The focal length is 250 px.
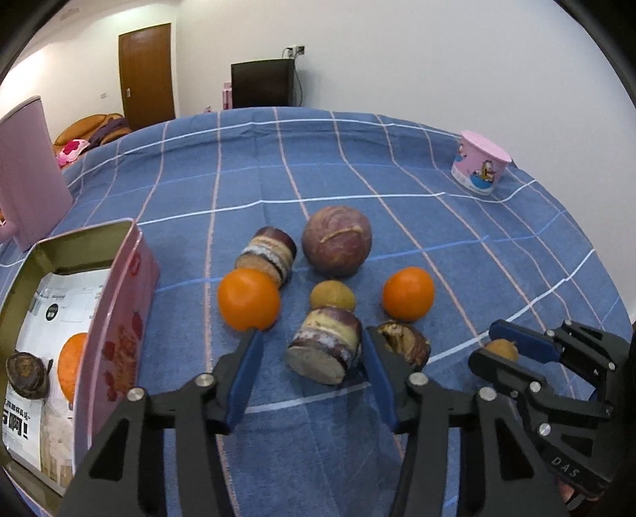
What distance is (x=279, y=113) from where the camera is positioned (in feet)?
1.042

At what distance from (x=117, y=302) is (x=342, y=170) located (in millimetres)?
294

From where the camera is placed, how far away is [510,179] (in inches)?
12.98

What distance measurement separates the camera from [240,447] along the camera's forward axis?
0.093 metres

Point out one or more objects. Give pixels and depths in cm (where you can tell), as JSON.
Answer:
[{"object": "open pink tin", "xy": [115, 318], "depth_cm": 9.9}, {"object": "dark bulb", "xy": [26, 376]}, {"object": "bench", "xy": [397, 167], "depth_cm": 33.5}, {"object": "pink mug", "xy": [481, 161], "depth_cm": 28.6}, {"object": "dark bulb-like fruit", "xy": [405, 342], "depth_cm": 12.0}, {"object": "orange", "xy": [248, 298], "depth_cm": 12.7}]

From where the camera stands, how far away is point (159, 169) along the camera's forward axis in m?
0.278

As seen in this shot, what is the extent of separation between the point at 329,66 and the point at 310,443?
1.632 meters

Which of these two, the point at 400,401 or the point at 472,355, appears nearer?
the point at 400,401

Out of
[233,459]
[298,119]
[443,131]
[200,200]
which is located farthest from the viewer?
[443,131]

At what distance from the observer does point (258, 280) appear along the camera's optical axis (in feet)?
0.435

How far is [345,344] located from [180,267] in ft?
0.450

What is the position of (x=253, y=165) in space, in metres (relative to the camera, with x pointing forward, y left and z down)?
(0.295, 0.076, -0.142)

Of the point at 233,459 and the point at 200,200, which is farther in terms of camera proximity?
the point at 200,200

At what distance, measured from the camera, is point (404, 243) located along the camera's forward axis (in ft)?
0.684

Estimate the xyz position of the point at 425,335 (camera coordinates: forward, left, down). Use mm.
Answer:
(146, -77, 43)

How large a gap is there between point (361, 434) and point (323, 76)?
5.416 feet

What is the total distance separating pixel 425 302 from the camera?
141mm

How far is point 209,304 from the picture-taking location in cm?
15.0
